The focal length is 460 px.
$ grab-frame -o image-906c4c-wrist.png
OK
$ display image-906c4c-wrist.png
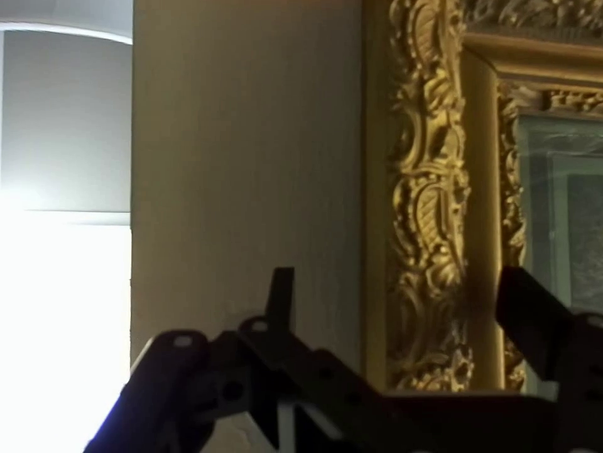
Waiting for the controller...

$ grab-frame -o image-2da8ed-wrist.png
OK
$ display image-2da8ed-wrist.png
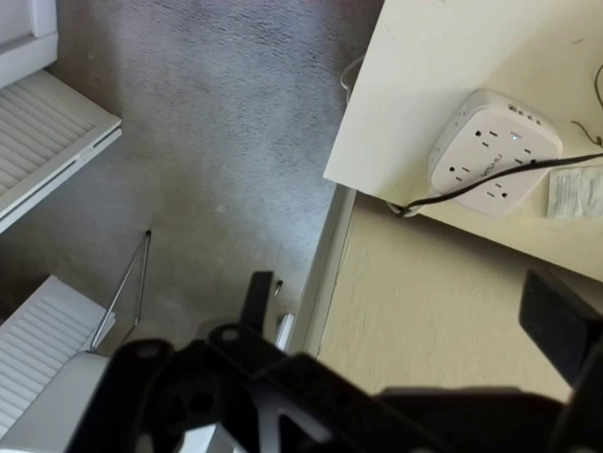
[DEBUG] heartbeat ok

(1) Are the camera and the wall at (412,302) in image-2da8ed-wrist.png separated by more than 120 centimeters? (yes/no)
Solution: No
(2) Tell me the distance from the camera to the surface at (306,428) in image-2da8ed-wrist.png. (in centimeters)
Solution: About 8 centimeters.
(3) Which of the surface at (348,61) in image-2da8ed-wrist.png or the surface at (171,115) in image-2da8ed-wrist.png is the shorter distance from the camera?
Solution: Pretty sure it's the surface at (348,61) in image-2da8ed-wrist.png.
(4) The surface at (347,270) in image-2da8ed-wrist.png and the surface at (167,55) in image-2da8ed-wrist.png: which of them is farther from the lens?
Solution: The more distant is the surface at (167,55) in image-2da8ed-wrist.png.
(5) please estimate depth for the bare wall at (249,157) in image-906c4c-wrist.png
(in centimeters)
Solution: Close to 19 centimeters.
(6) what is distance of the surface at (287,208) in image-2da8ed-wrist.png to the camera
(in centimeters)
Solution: I'd estimate 145 centimeters.
